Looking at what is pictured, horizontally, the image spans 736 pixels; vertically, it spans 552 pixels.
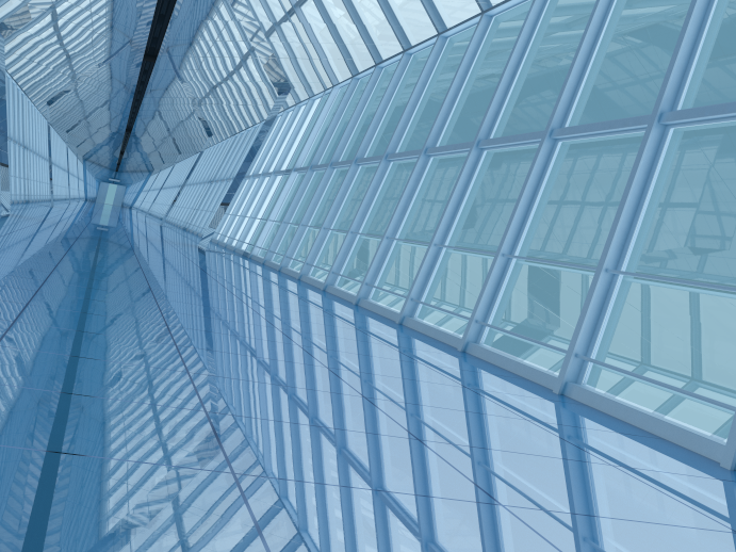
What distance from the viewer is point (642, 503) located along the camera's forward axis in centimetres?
430

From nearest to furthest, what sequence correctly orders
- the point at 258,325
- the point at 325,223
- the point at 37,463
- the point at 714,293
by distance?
the point at 37,463 → the point at 258,325 → the point at 325,223 → the point at 714,293

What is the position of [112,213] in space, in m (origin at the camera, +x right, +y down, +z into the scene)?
(-13.59, -3.18, 49.73)

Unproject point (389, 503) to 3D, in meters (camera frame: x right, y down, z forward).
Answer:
(0.07, 0.73, 3.54)

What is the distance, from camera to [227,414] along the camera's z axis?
4.50m

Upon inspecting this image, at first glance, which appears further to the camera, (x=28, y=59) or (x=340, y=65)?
(x=28, y=59)

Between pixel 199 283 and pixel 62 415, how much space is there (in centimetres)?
800

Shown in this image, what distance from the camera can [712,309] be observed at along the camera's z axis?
4090 cm

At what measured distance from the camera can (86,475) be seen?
3183 millimetres

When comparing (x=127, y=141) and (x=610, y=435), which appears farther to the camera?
(x=127, y=141)

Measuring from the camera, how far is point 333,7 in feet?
42.2

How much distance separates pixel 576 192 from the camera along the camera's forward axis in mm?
35186

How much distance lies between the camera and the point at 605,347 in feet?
121

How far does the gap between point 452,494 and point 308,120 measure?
66.4ft

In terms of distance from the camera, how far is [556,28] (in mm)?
36583

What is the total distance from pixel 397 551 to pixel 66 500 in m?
0.96

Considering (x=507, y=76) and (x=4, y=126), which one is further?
(x=4, y=126)

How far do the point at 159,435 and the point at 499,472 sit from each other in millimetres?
1460

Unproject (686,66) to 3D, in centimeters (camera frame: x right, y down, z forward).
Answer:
(274, -171, 764)

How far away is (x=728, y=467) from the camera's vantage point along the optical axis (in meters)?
5.54

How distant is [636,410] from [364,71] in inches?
575

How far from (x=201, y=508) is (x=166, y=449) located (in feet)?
2.14

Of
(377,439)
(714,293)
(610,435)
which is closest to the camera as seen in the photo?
(377,439)
